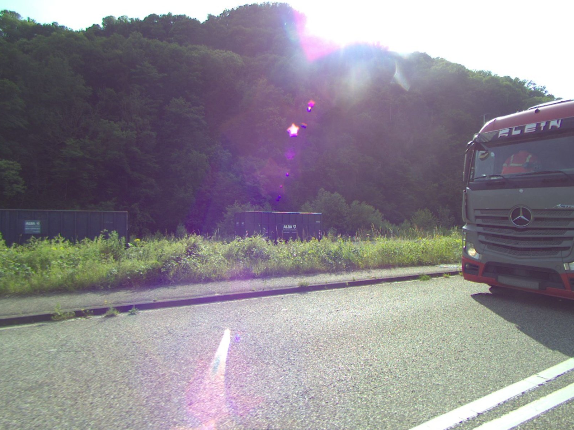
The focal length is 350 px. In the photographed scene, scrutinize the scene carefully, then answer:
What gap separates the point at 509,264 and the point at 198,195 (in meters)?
72.4

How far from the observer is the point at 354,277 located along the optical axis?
793 centimetres

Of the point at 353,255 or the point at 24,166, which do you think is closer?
the point at 353,255

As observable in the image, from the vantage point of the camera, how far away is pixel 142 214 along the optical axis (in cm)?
6873

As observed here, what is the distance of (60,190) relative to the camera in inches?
2622

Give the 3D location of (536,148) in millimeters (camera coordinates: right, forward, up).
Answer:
(5658, 8338, 1466)

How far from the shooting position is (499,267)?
25.0 feet

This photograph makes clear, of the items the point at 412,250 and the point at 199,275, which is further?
the point at 412,250

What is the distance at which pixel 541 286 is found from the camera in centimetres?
757

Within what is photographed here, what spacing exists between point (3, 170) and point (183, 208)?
30239mm

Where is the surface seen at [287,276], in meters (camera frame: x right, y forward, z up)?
(-0.01, 7.68, -1.29)

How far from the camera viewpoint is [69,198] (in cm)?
6598

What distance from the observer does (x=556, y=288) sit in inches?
294

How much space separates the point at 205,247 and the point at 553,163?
818 cm

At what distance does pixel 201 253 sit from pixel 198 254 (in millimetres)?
77

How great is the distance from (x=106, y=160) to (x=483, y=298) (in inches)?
2988

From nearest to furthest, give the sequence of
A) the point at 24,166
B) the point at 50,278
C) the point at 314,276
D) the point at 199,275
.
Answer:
the point at 50,278, the point at 199,275, the point at 314,276, the point at 24,166

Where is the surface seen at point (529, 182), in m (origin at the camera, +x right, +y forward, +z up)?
(4.76, 7.18, 0.60)

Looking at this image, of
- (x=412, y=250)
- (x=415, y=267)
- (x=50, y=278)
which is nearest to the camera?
(x=50, y=278)

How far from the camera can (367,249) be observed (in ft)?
35.8

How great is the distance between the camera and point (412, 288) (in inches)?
289

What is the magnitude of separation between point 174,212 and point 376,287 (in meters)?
73.2

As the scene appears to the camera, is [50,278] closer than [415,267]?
Yes
